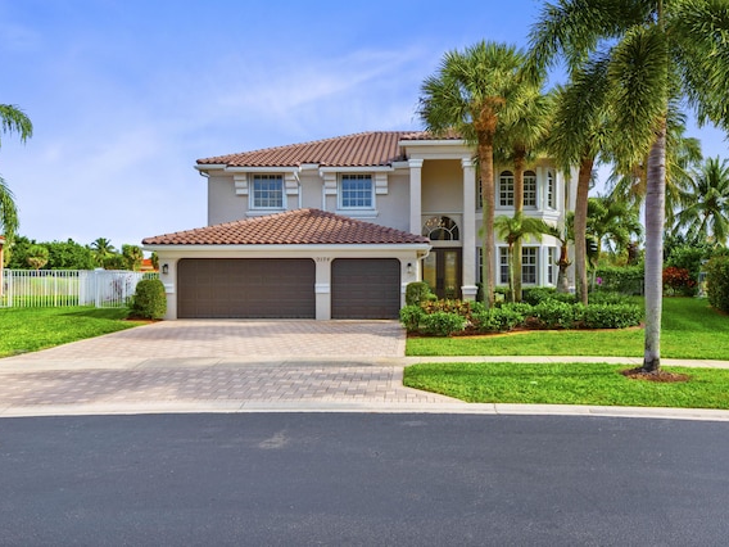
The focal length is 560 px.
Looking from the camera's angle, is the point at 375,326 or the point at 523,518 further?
the point at 375,326

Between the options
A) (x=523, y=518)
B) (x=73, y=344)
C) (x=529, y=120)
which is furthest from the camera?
(x=529, y=120)

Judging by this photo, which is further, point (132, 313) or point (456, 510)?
point (132, 313)

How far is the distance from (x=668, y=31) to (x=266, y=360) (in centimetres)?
981

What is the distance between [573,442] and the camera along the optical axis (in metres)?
6.35

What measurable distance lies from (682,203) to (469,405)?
4193 cm

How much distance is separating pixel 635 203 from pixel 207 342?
24514mm

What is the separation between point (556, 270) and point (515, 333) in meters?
11.8

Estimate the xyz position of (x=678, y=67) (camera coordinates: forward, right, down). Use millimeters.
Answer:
(10109, 5730, -3762)

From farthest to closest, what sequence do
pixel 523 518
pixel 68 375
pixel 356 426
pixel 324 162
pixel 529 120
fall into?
1. pixel 324 162
2. pixel 529 120
3. pixel 68 375
4. pixel 356 426
5. pixel 523 518

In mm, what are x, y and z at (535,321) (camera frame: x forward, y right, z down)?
(16858, 5177, 1451)

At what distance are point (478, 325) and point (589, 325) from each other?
359 cm

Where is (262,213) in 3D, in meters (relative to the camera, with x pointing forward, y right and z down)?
(25.80, -4.63, -2.72)

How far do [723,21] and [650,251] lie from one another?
12.6 ft

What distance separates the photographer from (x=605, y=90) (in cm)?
1082

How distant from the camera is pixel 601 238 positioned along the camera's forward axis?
77.3 feet

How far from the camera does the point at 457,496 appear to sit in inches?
190

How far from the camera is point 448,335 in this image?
50.6ft

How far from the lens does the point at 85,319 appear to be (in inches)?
812

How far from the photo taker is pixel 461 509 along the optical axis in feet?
15.0

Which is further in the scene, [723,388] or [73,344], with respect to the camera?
[73,344]

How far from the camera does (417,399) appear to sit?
8.43m

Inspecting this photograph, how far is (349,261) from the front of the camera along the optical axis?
2136 centimetres
